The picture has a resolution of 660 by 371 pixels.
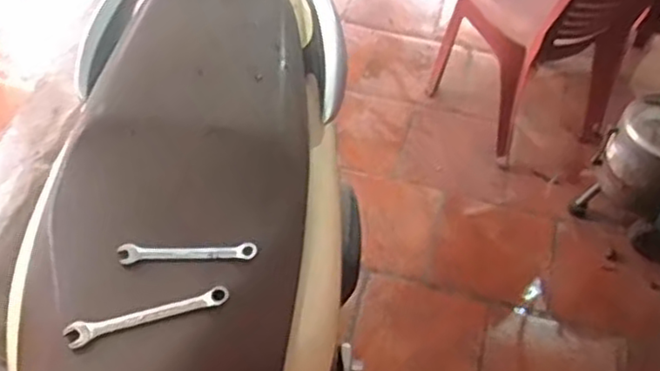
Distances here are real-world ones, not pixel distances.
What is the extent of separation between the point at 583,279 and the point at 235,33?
111.1 centimetres

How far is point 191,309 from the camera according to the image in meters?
0.759

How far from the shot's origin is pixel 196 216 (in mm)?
813

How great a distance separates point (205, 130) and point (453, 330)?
93.5 centimetres

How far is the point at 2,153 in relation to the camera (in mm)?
1851

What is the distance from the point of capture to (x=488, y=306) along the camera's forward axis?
5.266 feet

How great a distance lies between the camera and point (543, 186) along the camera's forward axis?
6.041ft

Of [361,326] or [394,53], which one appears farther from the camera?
[394,53]

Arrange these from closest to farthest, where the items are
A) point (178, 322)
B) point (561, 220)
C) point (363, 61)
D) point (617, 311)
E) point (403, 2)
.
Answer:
point (178, 322), point (617, 311), point (561, 220), point (363, 61), point (403, 2)

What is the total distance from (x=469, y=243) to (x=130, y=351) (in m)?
1.160

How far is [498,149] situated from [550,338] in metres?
0.563

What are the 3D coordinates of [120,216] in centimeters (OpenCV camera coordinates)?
(-24.3, 3.6, 80.2)

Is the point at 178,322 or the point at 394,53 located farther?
the point at 394,53

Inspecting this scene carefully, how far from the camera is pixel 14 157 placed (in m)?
1.809

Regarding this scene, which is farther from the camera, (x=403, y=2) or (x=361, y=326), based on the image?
(x=403, y=2)

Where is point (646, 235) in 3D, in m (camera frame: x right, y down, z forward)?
(0.782, 0.124, 1.710)

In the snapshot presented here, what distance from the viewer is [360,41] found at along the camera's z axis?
217.4 cm

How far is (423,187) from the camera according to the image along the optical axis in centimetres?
185.6

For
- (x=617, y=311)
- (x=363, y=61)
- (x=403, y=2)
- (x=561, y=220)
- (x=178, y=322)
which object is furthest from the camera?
(x=403, y=2)

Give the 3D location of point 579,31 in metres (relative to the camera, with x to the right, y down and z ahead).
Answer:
(0.597, -0.368, 1.657)

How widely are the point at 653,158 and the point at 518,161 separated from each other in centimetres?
45.6

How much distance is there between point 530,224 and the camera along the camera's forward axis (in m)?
1.767

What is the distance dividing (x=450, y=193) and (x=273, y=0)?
3.189 ft
